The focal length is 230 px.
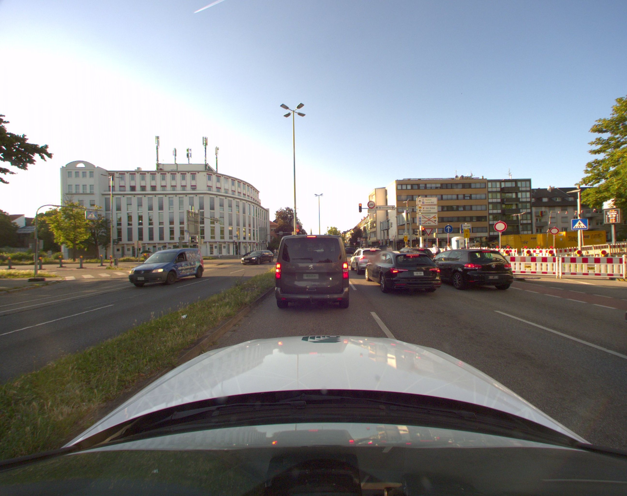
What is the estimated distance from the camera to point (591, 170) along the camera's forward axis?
53.5ft

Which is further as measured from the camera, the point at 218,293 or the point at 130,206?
the point at 130,206

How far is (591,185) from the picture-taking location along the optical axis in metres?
17.0

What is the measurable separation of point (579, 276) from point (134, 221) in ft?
238

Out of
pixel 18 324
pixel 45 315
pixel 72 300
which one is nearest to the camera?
pixel 18 324

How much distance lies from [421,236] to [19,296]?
62764 mm

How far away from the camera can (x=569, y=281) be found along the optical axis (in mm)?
9974

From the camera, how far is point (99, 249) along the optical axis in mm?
54599

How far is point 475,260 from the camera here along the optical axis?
8054 mm

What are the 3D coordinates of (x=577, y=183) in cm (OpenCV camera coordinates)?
(1890, -450, 1706)

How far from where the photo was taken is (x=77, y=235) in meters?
37.7

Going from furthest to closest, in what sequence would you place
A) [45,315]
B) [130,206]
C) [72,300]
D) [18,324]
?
[130,206], [72,300], [45,315], [18,324]

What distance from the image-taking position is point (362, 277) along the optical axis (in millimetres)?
12642

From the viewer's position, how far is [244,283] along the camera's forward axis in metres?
9.42

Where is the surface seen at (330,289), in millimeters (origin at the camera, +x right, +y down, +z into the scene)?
(288, 1002, 5580)

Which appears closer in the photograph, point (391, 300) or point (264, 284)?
point (391, 300)

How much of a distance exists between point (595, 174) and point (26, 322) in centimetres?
2874

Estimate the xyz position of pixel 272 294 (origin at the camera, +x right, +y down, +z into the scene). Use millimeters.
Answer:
(-1531, 1606, 7974)

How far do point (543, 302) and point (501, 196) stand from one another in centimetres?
6914

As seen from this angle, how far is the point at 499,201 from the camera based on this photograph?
60138 millimetres

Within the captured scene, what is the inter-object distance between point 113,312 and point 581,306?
1210cm

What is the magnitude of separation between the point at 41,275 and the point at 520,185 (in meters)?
86.2
